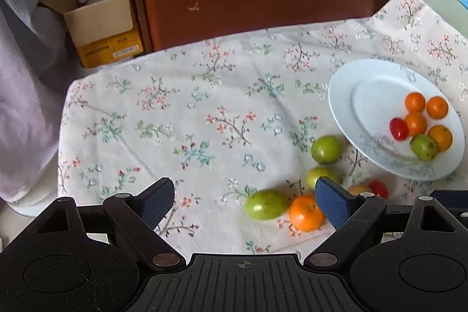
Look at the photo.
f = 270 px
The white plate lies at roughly 336 mm from the camera.
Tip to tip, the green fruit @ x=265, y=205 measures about 37 mm.
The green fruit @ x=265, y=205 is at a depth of 213 mm.
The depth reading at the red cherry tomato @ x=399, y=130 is 275 mm.
